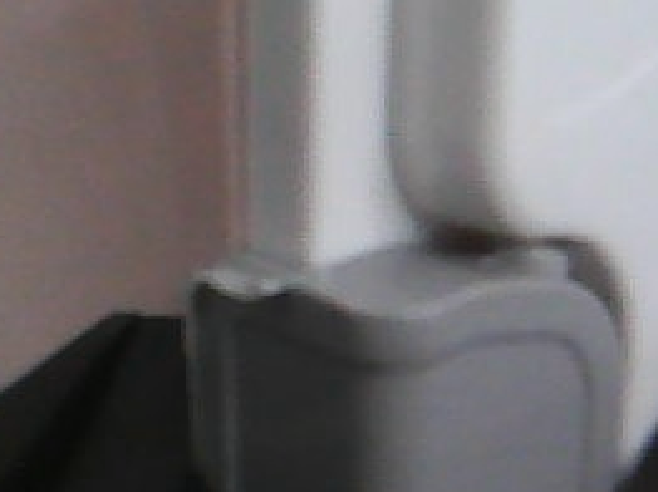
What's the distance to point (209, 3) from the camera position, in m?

Around 0.090m.

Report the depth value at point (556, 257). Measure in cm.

It's about 9.6cm away.

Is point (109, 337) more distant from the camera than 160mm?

No

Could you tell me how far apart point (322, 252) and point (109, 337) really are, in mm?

That's roughly 23mm.

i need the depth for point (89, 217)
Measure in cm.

About 11.3cm from the camera.

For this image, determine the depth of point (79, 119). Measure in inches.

Close to 4.3in.

